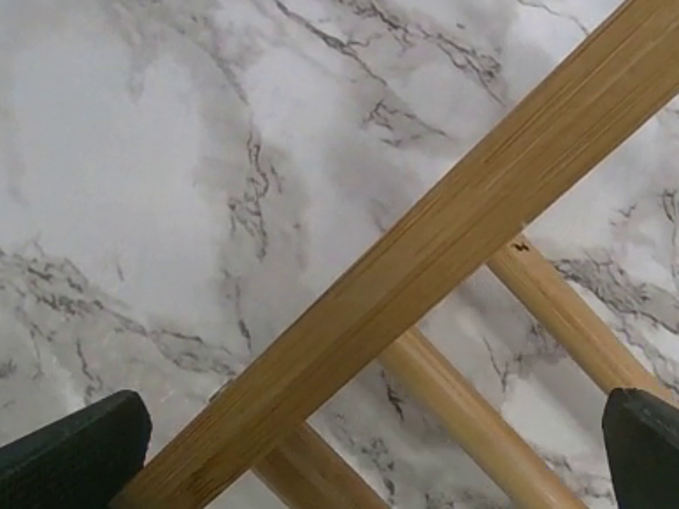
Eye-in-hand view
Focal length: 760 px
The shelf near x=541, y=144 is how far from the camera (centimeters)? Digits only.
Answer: 10.6
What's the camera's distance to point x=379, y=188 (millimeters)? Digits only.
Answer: 271
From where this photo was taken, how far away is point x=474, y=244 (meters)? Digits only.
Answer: 0.110
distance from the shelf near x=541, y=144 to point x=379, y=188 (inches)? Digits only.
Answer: 6.5
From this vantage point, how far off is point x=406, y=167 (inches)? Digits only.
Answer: 10.8
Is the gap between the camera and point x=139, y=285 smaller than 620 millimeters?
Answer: yep
